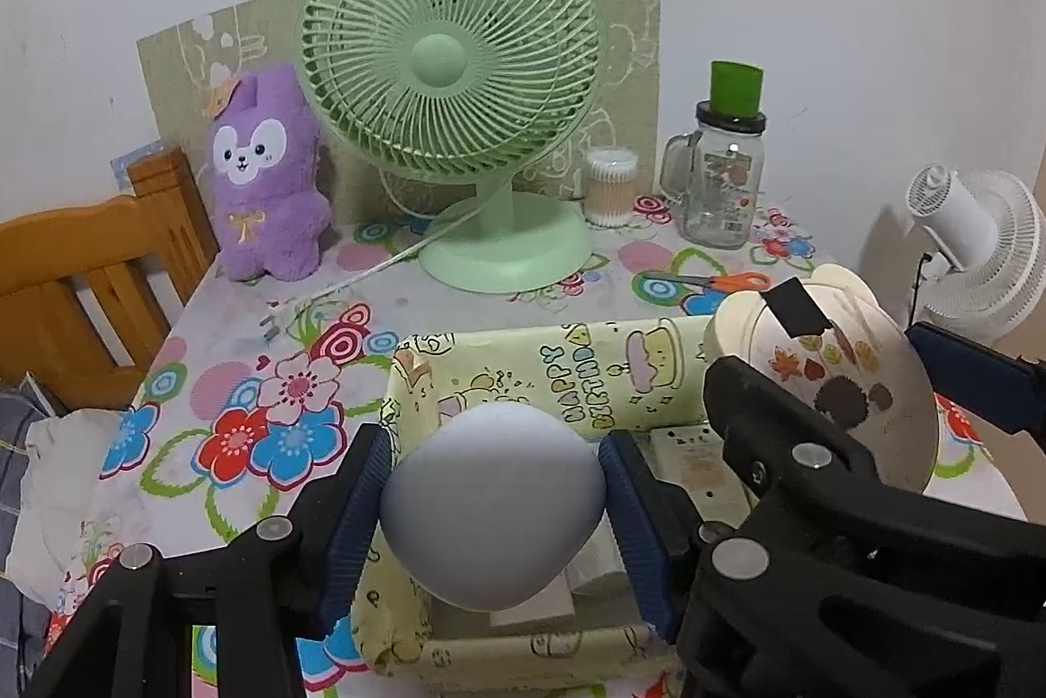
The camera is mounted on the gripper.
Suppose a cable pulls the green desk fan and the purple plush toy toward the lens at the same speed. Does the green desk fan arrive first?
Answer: yes
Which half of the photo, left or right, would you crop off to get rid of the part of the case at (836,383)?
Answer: right
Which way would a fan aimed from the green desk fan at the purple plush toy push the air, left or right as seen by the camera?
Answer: left
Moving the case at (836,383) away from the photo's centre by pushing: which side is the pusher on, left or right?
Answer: left
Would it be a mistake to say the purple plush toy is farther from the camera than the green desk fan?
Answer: no
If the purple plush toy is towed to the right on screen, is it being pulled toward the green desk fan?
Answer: yes
